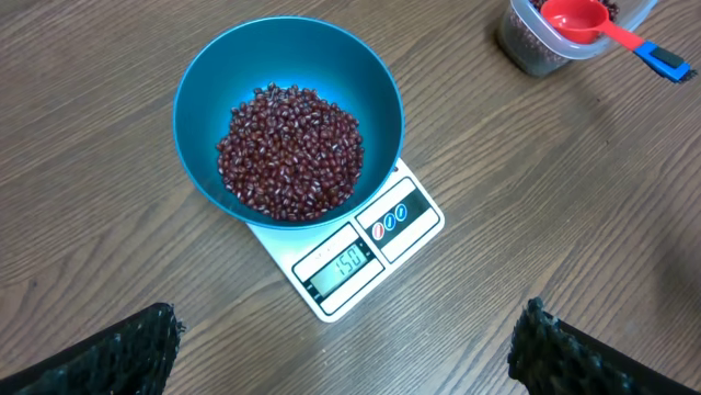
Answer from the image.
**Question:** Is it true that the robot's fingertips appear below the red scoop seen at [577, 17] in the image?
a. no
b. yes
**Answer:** b.

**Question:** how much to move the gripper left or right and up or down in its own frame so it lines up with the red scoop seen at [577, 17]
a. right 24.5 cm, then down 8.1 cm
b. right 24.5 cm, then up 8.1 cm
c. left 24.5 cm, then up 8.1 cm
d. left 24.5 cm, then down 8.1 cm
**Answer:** b.

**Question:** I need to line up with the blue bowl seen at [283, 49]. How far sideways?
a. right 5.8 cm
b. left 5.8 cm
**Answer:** b.

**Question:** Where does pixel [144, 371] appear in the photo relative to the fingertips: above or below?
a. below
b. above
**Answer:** a.

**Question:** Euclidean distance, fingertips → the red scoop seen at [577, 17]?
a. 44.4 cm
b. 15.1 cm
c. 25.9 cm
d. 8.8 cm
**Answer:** a.

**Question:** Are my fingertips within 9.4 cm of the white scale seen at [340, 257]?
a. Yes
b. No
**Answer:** b.

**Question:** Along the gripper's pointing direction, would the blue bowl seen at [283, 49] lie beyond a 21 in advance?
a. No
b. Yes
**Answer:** a.

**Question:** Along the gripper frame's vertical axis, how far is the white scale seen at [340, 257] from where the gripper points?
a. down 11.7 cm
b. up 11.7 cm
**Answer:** a.

